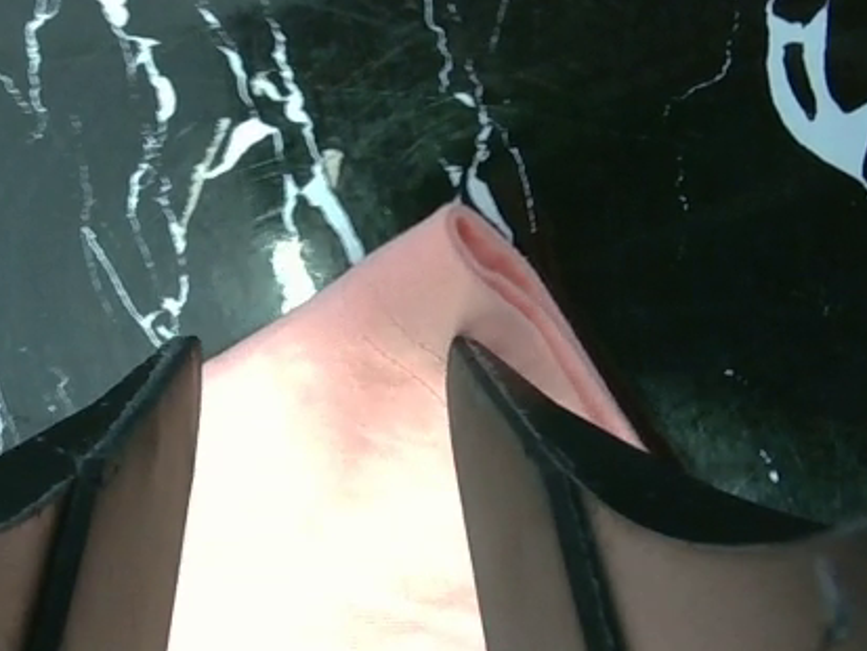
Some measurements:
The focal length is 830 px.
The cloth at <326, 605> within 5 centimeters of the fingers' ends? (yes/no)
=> no
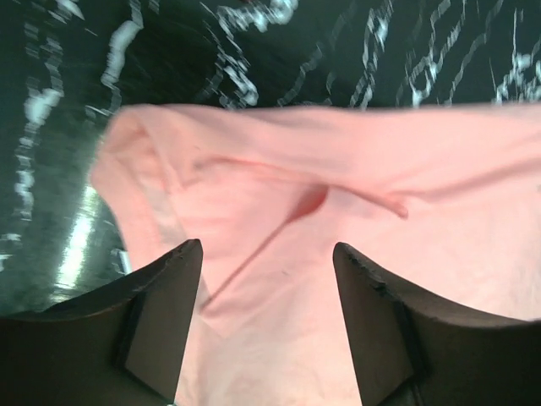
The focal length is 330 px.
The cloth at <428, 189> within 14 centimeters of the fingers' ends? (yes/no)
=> no
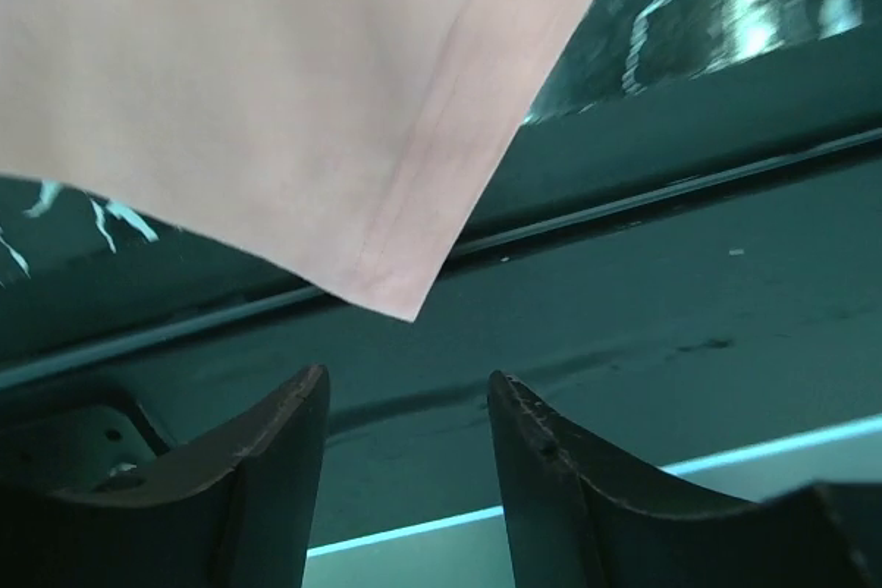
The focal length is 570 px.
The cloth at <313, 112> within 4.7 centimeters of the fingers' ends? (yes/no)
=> no
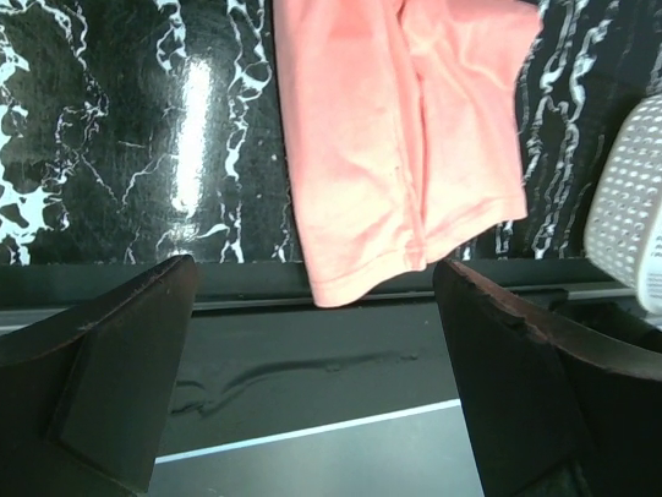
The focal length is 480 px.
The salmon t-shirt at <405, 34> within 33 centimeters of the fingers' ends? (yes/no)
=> yes
